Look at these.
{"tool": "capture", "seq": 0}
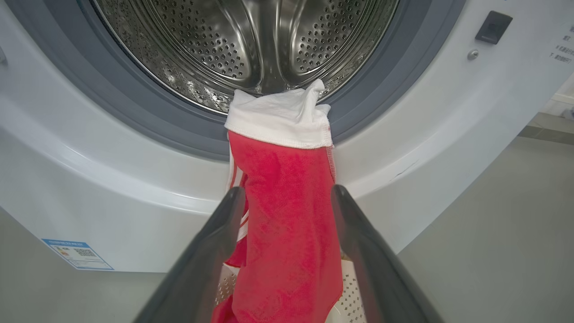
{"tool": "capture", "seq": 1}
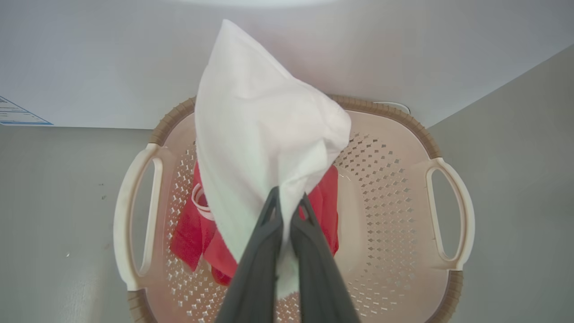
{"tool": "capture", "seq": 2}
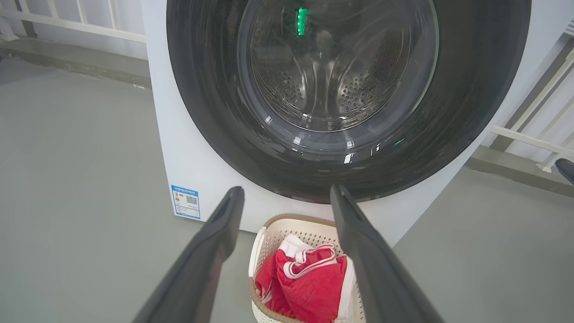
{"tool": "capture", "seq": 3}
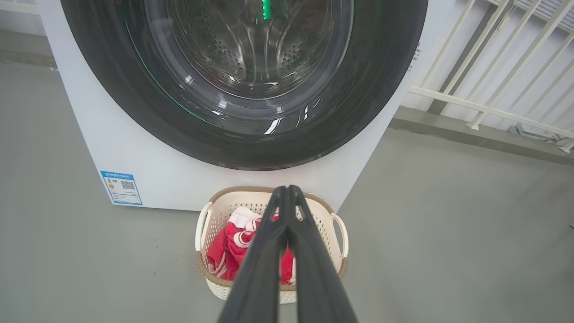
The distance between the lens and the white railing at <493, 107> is 52.9 in.
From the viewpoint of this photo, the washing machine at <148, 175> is 18.7 in away.
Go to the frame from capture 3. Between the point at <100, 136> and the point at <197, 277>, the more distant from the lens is the point at <197, 277>.
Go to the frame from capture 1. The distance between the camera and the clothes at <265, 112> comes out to 5.5 in.
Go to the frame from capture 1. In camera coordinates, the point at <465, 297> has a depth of 15.4 in.
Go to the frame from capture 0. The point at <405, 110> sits 8.2 in from the camera.
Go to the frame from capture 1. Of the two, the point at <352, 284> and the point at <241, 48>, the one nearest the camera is the point at <241, 48>.
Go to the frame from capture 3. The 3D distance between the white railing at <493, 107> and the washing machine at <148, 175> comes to 74.7 in.
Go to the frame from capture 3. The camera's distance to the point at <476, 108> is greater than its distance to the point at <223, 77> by 37.4 in.
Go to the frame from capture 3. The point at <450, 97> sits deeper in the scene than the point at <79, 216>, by 33.0 in.
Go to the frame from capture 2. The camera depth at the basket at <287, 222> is 20.4 in.
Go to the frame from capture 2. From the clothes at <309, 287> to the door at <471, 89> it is 17.8 in.
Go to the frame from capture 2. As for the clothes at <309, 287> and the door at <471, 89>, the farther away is the clothes.
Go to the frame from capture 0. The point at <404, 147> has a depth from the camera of 9.2 in.
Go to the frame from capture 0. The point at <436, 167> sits 9.3 in from the camera.
